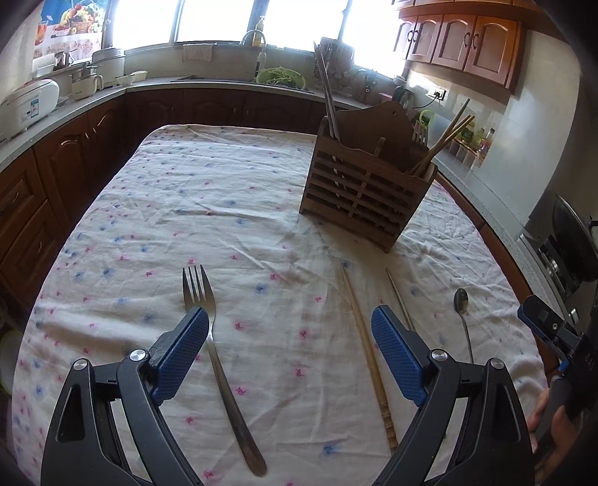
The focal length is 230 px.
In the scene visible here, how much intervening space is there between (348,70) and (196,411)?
1.736 metres

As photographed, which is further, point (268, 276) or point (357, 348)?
point (268, 276)

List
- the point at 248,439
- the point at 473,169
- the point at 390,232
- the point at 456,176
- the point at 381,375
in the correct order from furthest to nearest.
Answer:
the point at 473,169
the point at 456,176
the point at 390,232
the point at 381,375
the point at 248,439

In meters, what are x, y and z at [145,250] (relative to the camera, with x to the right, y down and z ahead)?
(-0.157, 0.005, 0.221)

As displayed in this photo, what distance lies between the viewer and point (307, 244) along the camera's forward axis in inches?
10.98

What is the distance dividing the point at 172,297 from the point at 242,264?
80mm

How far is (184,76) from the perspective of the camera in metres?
1.115

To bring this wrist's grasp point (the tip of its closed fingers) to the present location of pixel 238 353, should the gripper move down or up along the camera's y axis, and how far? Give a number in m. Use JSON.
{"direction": "down", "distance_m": 0.054}

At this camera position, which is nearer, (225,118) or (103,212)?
(103,212)

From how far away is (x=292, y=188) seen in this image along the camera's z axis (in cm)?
36.8

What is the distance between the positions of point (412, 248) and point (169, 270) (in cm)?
33.2

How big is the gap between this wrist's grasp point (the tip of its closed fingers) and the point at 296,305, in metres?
0.090

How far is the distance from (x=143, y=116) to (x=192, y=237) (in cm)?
124.4

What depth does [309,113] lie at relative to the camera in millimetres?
1092

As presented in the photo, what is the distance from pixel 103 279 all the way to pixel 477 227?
2.641 feet

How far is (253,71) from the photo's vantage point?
4.202ft

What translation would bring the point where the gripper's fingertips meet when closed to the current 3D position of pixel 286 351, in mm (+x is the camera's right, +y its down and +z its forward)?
(-1, 55, 51)

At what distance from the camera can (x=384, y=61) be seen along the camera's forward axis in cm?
134.2

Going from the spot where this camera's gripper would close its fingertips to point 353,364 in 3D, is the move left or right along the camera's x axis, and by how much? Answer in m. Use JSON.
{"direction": "right", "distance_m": 0.059}

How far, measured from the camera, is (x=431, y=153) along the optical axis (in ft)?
0.779

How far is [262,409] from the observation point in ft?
0.465

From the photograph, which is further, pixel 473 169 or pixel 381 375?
pixel 473 169

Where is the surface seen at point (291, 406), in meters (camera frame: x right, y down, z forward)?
(0.003, 0.125, 0.148)

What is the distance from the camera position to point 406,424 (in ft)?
0.462

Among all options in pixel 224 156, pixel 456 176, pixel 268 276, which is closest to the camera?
pixel 268 276

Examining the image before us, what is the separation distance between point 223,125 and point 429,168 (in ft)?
3.818

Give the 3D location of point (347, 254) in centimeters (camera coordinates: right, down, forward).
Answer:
(7.5, 1.1, 28.2)
